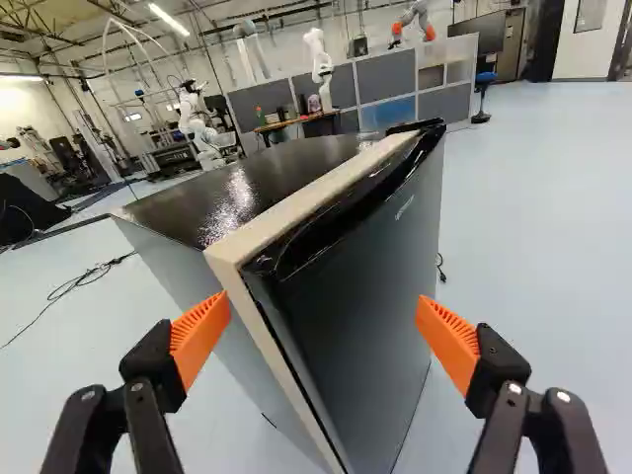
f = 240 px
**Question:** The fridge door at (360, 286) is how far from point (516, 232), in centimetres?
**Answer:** Straight line: 158.2 cm.

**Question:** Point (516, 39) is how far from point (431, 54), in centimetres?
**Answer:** Straight line: 650.2 cm.

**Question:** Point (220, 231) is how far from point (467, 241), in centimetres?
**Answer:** Straight line: 151.1 cm.

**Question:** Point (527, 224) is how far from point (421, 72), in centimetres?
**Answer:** Straight line: 292.3 cm.

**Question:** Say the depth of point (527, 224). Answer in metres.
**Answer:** 1.445 m or so.

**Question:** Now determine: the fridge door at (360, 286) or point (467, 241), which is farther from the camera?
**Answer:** My answer is point (467, 241).

